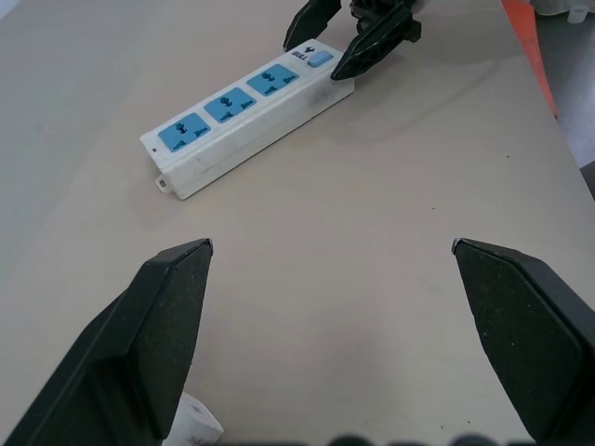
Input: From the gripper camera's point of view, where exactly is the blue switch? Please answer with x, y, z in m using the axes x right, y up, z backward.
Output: (0.021, 0.134, -0.288)
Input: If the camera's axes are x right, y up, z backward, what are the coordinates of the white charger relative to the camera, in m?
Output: (-0.050, 0.070, -0.263)
